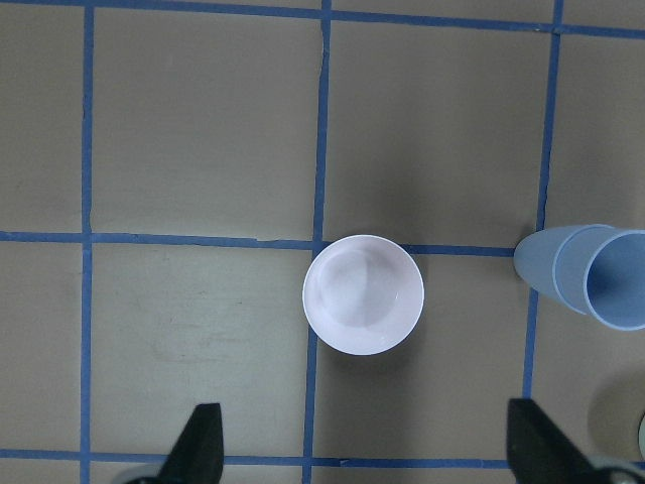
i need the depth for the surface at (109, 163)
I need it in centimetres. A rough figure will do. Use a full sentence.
The surface at (109, 163) is at a depth of 47 cm.
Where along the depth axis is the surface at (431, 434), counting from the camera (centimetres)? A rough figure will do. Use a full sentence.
The z-distance from the camera to the surface at (431, 434) is 53 cm.
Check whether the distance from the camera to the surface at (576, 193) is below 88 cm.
Yes
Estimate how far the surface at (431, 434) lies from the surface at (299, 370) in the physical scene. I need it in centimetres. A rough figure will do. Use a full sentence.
Going straight from the surface at (299, 370) to the surface at (431, 434) covers 17 cm.
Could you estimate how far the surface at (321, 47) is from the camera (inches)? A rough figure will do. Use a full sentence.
From the viewpoint of this photo, the surface at (321, 47) is 18 in away.
